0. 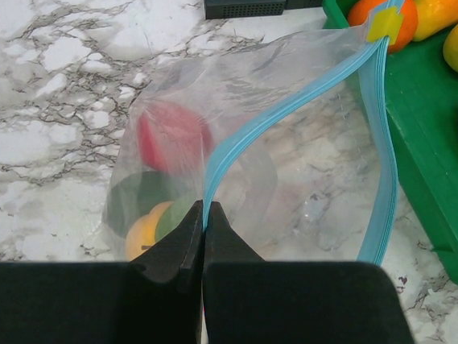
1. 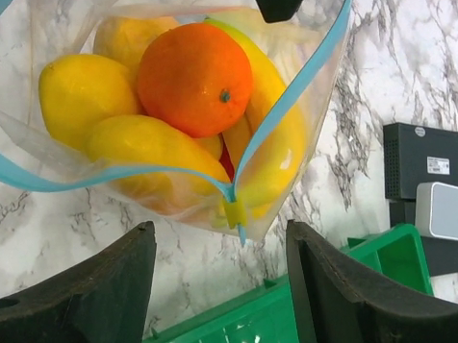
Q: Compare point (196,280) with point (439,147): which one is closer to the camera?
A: point (196,280)
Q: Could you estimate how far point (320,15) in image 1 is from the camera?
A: about 478 mm
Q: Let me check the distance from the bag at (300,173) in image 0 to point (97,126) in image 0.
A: about 245 mm
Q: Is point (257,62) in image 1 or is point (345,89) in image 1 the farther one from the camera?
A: point (345,89) in image 1
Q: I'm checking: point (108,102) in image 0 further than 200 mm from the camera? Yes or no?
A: yes
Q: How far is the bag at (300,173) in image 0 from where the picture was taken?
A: about 373 mm
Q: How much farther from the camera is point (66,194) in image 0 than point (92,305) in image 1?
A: 267 mm
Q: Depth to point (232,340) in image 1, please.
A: about 383 mm
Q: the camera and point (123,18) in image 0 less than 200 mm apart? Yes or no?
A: no
